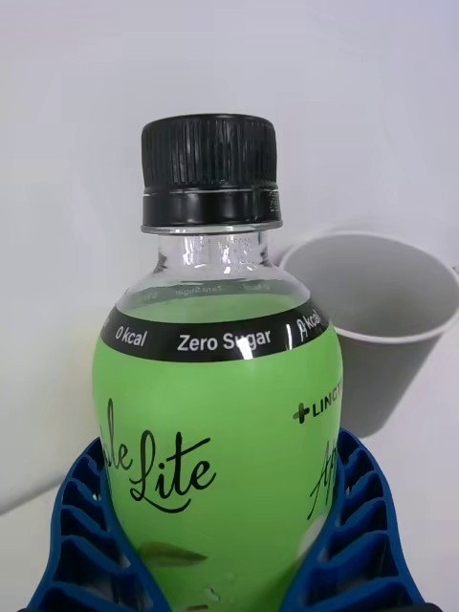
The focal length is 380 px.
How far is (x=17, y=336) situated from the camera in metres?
0.35

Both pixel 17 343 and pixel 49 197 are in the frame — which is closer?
pixel 49 197

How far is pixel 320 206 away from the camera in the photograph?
0.47 metres

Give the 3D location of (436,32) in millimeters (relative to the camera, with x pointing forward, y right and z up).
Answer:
(418, 233, 308)

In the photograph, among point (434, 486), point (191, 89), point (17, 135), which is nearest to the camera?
point (17, 135)

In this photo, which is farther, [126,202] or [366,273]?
[366,273]

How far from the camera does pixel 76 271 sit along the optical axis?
1.135ft

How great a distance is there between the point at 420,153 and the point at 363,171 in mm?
96

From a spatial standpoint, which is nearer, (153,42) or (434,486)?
(153,42)

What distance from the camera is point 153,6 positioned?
0.915 ft

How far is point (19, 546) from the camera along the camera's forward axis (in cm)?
44.2

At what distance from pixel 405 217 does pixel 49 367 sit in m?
0.52

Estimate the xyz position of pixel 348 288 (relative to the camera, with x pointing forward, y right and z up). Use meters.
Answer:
(0.533, 0.171, 0.028)

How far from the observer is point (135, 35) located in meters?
0.28

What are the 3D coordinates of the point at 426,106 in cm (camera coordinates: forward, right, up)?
(46.5, 24.8, 25.2)

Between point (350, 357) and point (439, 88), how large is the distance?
1.163ft

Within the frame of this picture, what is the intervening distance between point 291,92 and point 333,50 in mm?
62

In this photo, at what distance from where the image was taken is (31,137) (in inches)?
10.91

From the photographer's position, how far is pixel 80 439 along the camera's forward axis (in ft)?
1.55

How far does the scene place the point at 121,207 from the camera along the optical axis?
0.34m

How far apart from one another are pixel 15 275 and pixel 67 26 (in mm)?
192

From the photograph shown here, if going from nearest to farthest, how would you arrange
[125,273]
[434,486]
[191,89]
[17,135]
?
[17,135], [191,89], [125,273], [434,486]

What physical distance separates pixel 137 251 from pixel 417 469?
17.74 inches
